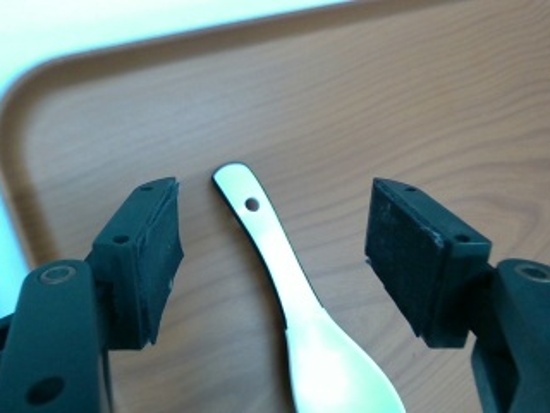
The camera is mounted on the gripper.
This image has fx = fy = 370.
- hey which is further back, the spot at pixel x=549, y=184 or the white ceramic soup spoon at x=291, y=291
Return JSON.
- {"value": "spot at pixel x=549, y=184"}
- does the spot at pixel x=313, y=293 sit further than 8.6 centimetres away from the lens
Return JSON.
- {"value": true}
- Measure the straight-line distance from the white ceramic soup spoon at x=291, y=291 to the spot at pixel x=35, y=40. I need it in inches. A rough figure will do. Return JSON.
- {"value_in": 5}
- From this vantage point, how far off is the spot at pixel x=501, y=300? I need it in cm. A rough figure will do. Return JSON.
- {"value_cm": 7}
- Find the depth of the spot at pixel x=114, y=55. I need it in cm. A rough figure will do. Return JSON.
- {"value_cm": 13}
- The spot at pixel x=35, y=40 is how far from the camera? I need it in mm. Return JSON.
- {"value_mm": 132}
